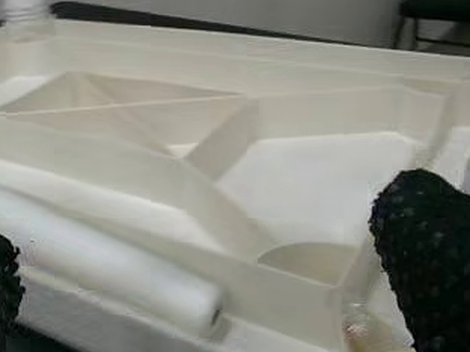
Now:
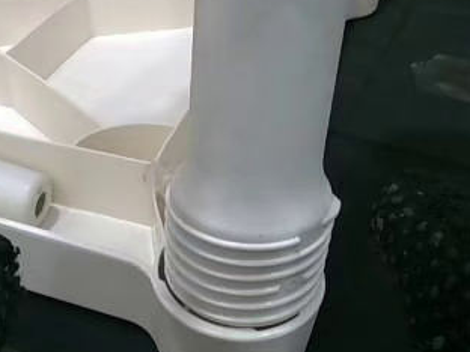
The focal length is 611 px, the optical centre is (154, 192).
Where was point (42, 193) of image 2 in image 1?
[219, 306]
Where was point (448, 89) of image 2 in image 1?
out of view
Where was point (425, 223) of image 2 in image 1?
on the gripper
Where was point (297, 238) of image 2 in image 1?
out of view
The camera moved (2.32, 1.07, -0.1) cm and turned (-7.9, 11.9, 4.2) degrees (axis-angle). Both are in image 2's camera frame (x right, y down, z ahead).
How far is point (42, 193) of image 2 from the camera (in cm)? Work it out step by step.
In image 1: (219, 306)
Lens distortion: small
Without the rotation = (219, 306) rotated by (7.9, -11.9, -4.2) degrees = (97, 220)
Shift in x = 97 − 42 = 55 px
Pixels from centre = 97 − 154 = -57 px
Depth = (focal length × move right − pixels from centre × move ahead) / shift = (611 × 2.32 − (-57) × (-0.1)) / 55 = (1417.52 − 5.7) / 55 = 1411.82 / 55 = 25.7 cm
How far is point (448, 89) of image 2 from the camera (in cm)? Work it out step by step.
In image 1: out of view, so can't triangulate
Estimated depth ≈ 39.2 cm
